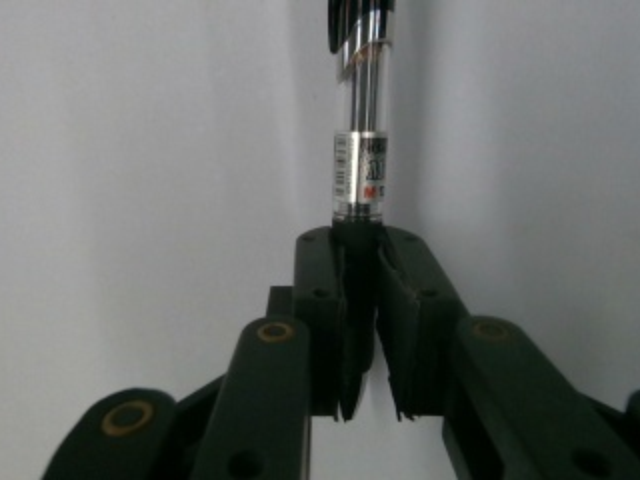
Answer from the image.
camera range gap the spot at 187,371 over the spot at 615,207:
4.8 cm
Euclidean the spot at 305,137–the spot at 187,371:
9.5 cm
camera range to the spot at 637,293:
11.1 cm
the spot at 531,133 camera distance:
11.3 cm
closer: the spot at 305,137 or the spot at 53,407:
The spot at 305,137
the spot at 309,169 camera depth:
13.2 cm
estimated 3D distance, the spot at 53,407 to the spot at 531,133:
20.8 cm
